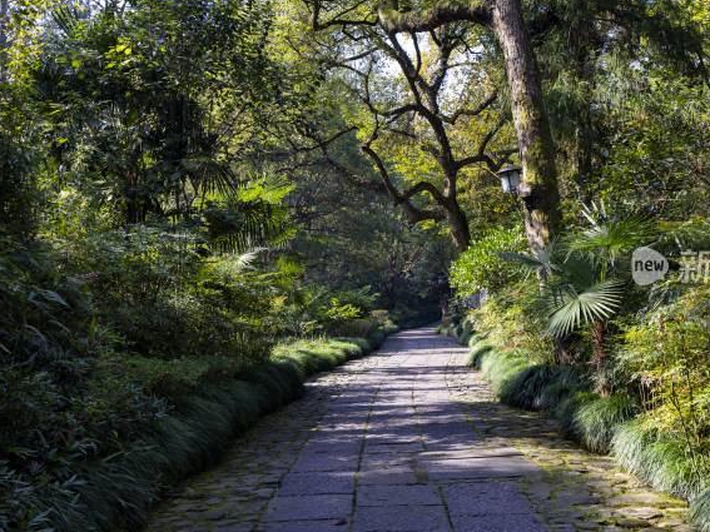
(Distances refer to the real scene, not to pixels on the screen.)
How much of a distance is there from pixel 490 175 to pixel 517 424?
13366 mm

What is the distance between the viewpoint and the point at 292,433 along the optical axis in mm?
7276

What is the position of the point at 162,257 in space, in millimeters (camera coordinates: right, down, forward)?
(-1896, -87, 6579)

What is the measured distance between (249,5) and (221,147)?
1.93 metres

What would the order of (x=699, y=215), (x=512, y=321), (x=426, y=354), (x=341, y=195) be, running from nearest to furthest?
(x=699, y=215)
(x=512, y=321)
(x=426, y=354)
(x=341, y=195)

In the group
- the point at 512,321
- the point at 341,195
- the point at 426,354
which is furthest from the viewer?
the point at 341,195

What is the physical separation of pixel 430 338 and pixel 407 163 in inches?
450

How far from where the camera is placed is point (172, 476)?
16.4 ft

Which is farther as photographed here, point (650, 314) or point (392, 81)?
point (392, 81)

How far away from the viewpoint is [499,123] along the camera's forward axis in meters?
17.0

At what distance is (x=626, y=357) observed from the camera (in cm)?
458

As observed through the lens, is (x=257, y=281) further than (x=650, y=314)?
Yes

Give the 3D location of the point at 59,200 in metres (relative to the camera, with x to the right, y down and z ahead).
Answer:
(-2.52, -0.56, 5.78)

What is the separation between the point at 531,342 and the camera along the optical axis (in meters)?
8.67

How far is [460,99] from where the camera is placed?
19034 millimetres

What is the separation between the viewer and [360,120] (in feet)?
59.5

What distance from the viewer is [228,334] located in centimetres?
791

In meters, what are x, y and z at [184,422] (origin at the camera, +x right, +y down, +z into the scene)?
(-1.44, 1.34, 5.66)

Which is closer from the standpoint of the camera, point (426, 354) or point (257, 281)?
point (257, 281)

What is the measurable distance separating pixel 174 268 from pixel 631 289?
454 centimetres

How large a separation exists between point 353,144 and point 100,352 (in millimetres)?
27679

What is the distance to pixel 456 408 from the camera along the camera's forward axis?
27.5 ft

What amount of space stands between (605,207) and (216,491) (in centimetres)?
464
